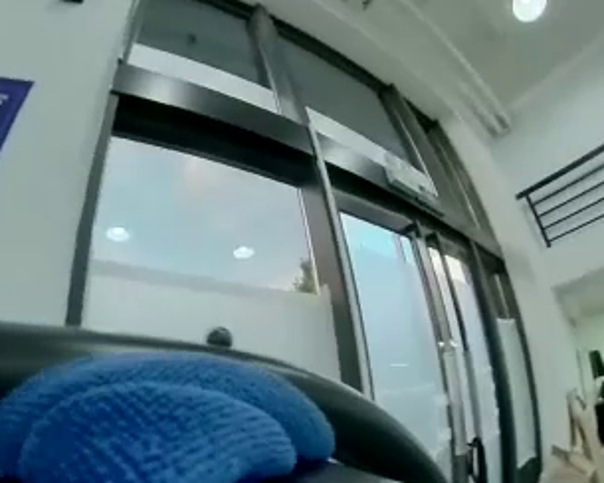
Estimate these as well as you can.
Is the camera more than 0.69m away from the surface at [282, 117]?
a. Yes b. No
a.
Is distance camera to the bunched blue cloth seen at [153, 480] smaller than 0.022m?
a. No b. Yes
a.
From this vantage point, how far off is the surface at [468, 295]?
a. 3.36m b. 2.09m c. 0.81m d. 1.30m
b.
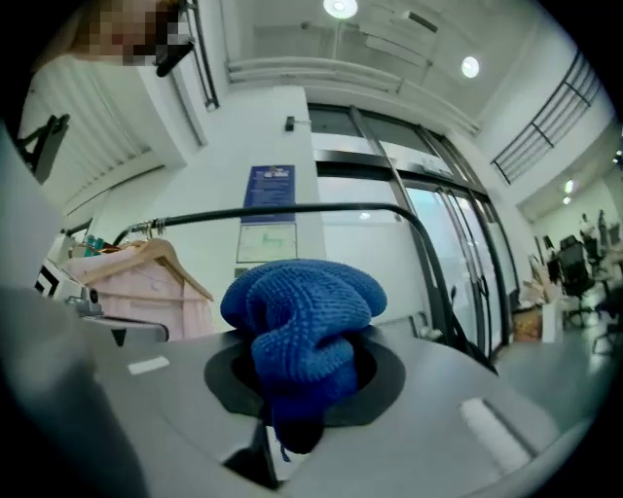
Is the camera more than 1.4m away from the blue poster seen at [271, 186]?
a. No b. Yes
a.
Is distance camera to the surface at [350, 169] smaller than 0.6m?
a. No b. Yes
a.
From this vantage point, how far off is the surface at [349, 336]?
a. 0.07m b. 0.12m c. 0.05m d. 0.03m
a.
